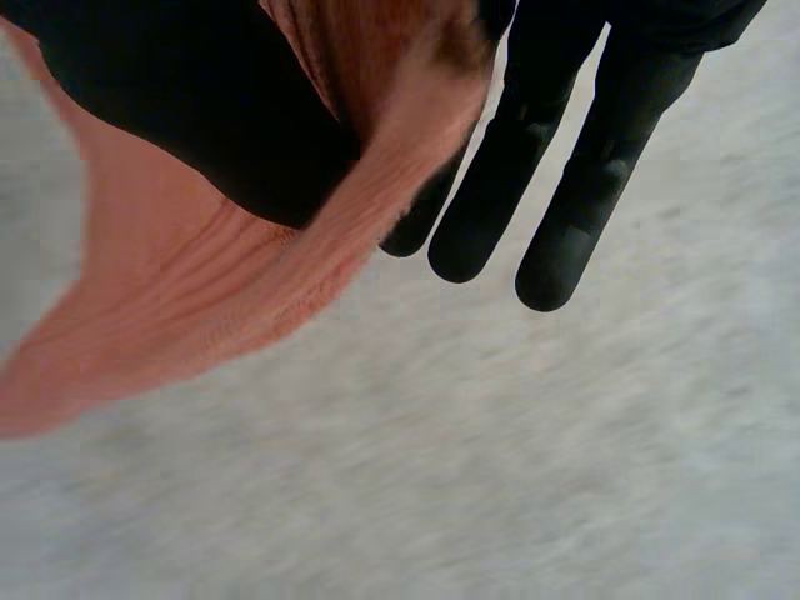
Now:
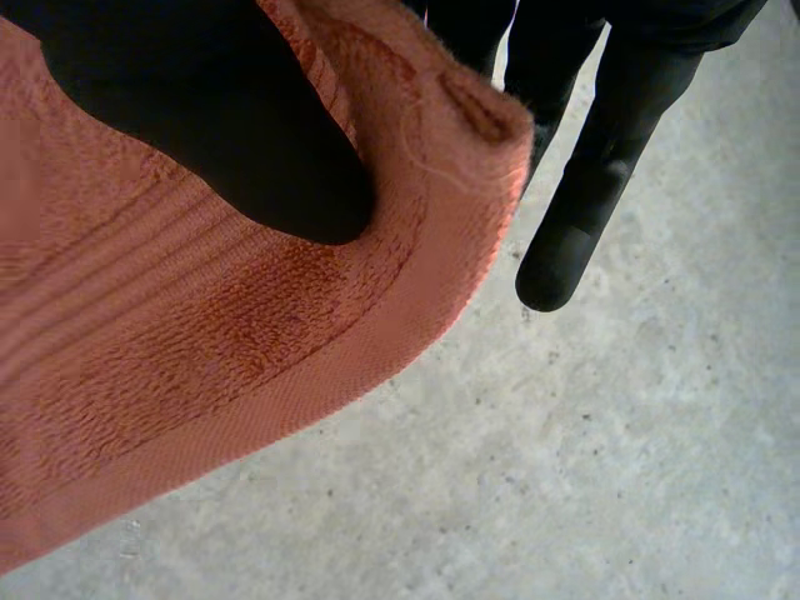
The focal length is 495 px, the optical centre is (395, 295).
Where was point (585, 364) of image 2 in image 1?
[740, 334]
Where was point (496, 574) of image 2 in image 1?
[633, 541]
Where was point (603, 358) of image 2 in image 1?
[761, 329]
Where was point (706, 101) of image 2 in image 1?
out of view
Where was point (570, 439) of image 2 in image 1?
[719, 412]
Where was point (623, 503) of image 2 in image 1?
[776, 487]
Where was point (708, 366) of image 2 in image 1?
out of view
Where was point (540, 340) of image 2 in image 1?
[691, 305]
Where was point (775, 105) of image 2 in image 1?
out of view
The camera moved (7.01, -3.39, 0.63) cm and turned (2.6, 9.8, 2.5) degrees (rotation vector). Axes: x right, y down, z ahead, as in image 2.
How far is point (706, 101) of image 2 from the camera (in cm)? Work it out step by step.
Same point in image 1: out of view, so can't triangulate
Depth ≈ 88.6 cm
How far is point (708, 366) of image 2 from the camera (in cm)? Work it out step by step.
Same point in image 1: out of view, so can't triangulate
Depth ≈ 80.2 cm
